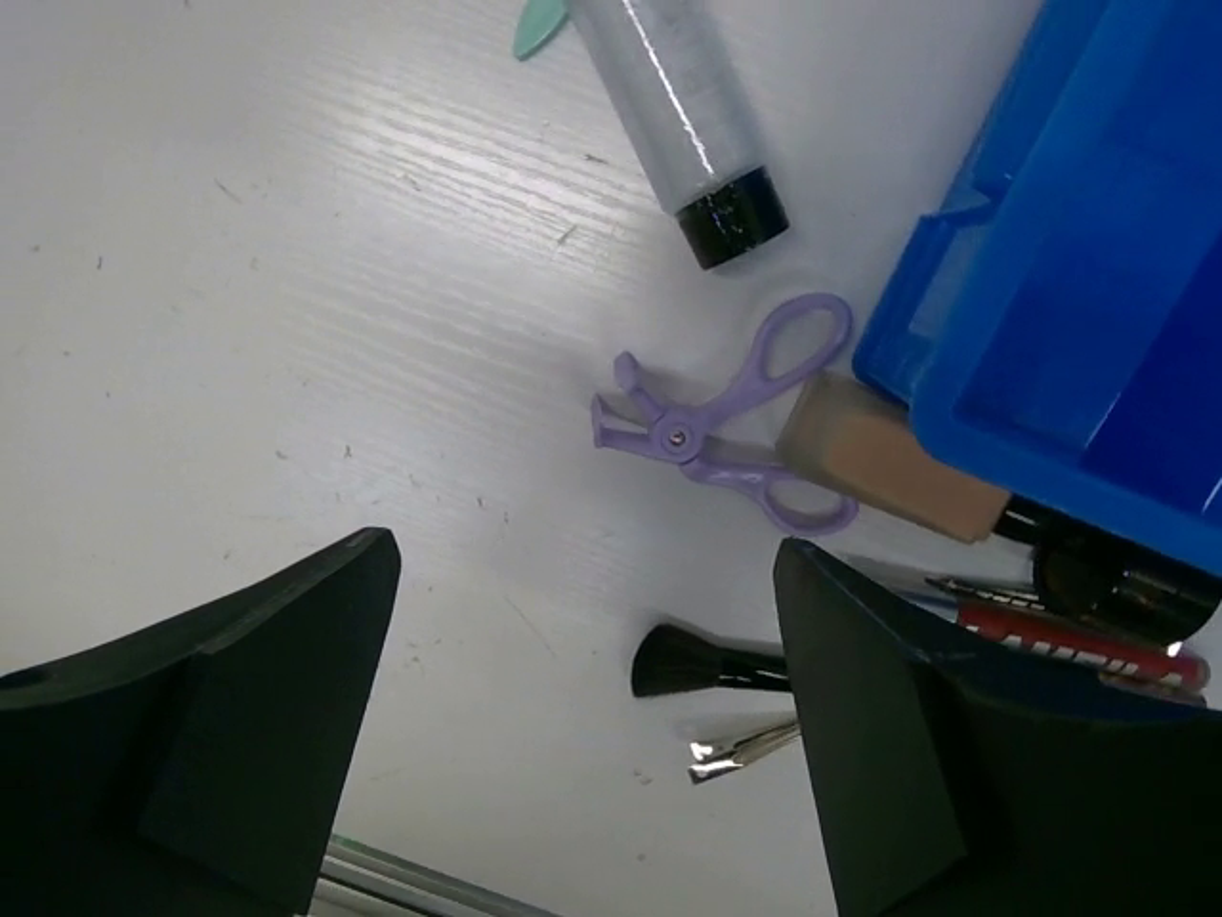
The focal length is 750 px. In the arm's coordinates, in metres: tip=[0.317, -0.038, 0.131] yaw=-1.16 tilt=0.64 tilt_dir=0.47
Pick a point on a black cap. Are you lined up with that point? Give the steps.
Black cap: pixel (732, 220)
Going straight down, the gripper lands at: (608, 443)
Error right in the image ≈ 0.037 m
Error up in the image ≈ 0.069 m
Image right, in the arm's axes = (cos(yaw), sin(yaw)) = (cos(-1.16), sin(-1.16)) = (0.399, -0.917)
Image up, in the arm's axes = (-sin(yaw), cos(yaw)) = (0.917, 0.399)
Move = error right × image right + error up × image up = 0.037 × (0.399, -0.917) + 0.069 × (0.917, 0.399) = (0.078, -0.006) m
Goal = tip + move = (0.317, -0.038) + (0.078, -0.006) = (0.395, -0.044) m
Length of the move = √(0.078² + (-0.006)²) = 0.078 m
Lined up (within 0.02 m)? 0.078 ≥ 0.02, so no
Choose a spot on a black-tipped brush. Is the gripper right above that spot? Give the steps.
Black-tipped brush: pixel (676, 660)
Going straight down, the gripper lands at: (608, 443)
Error right in the image ≈ 0.026 m
Error up in the image ≈ -0.084 m
Image right, in the arm's axes = (cos(yaw), sin(yaw)) = (cos(-1.16), sin(-1.16)) = (0.399, -0.917)
Image up, in the arm's axes = (-sin(yaw), cos(yaw)) = (0.917, 0.399)
Move = error right × image right + error up × image up = 0.026 × (0.399, -0.917) + (-0.084) × (0.917, 0.399) = (-0.067, -0.057) m
Goal = tip + move = (0.317, -0.038) + (-0.067, -0.057) = (0.250, -0.095) m
Length of the move = √((-0.067)² + (-0.057)²) = 0.088 m
Lined up (within 0.02 m)? 0.088 ≥ 0.02, so no
